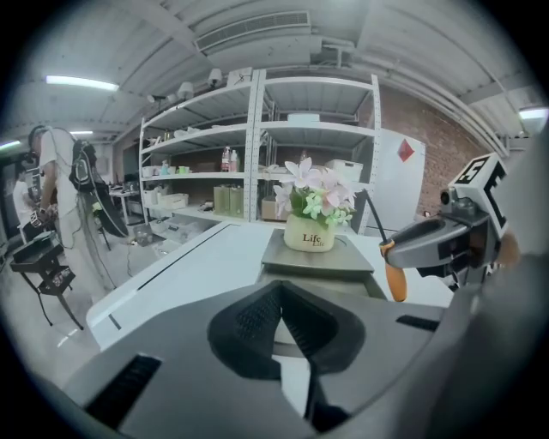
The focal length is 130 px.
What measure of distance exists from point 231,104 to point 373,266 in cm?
187.4

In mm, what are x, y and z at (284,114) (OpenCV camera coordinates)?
(99, -1312, 1363)

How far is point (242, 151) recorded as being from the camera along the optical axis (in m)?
1.586

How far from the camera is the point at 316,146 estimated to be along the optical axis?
1369 millimetres

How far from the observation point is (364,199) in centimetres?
94.9

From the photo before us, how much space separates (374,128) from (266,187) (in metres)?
1.289

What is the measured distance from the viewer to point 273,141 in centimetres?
144.3

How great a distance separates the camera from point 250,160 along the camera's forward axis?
39.87 inches

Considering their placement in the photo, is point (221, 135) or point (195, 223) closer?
point (221, 135)

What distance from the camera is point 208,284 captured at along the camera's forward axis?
22.9cm

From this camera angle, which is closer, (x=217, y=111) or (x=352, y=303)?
(x=352, y=303)

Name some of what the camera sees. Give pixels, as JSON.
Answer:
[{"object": "container", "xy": [319, 284]}, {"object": "screwdriver", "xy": [394, 279]}]

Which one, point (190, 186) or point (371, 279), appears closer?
point (371, 279)

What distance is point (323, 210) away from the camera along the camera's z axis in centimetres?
21.5

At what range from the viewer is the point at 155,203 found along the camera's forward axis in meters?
1.503

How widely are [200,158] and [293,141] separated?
4.913ft

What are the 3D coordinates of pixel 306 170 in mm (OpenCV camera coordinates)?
(53, -86, 216)

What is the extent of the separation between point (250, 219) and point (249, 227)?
0.642 meters
